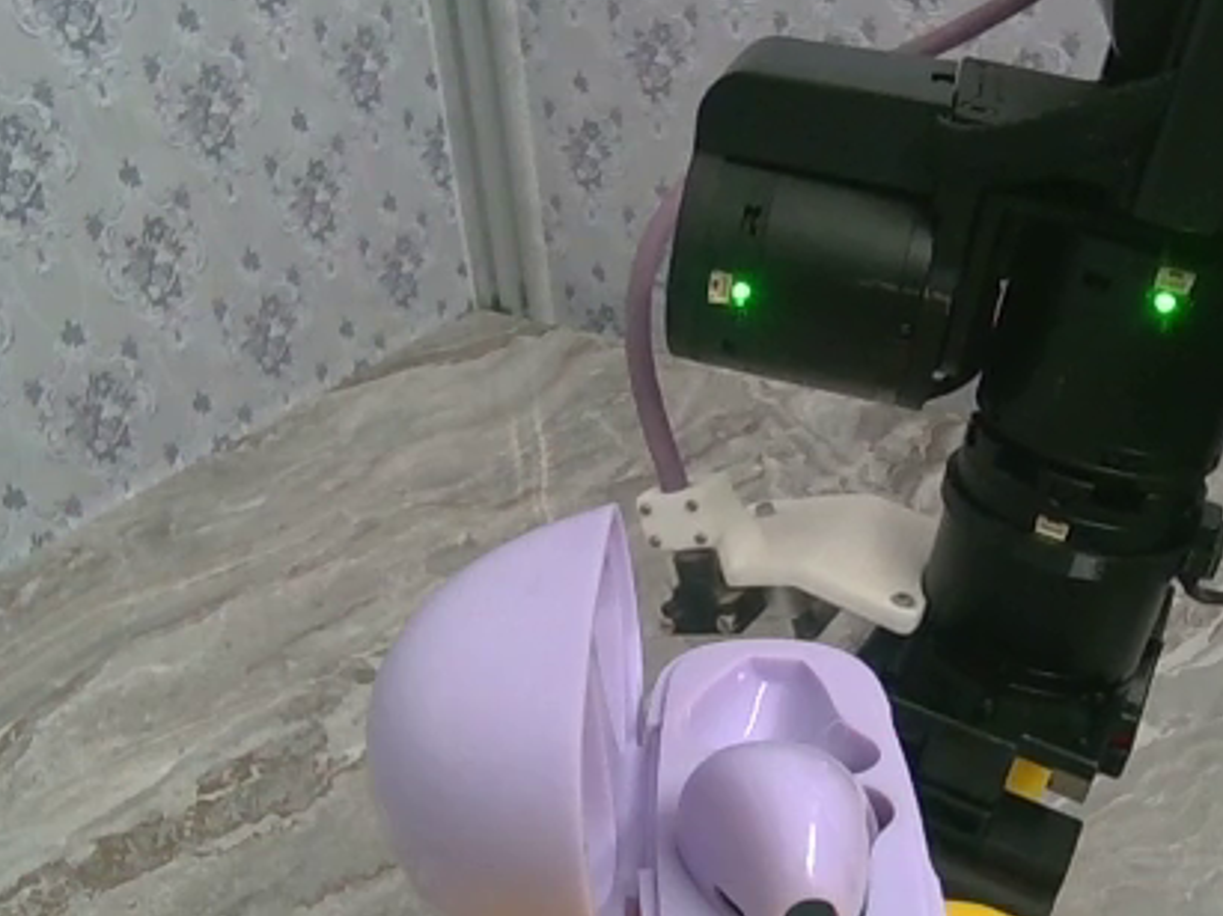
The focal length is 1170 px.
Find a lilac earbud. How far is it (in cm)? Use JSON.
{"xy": [772, 813], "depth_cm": 7.6}
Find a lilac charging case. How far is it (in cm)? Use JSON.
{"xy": [528, 762], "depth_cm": 7.1}
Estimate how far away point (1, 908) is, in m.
0.383
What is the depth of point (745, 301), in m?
0.222
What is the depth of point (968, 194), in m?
0.204
